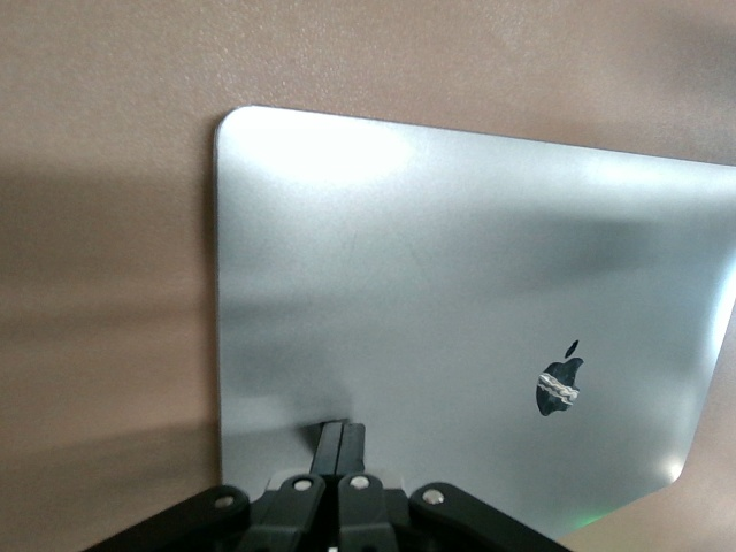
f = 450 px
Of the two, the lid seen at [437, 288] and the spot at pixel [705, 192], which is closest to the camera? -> The lid seen at [437, 288].
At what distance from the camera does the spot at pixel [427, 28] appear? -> That's 142 millimetres.
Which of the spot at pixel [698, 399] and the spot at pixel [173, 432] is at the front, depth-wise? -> the spot at pixel [173, 432]
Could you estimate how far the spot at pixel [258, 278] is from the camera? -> Looks like 134 millimetres.
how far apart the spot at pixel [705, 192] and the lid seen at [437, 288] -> About 172 millimetres.
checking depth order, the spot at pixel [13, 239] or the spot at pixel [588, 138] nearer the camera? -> That would be the spot at pixel [13, 239].
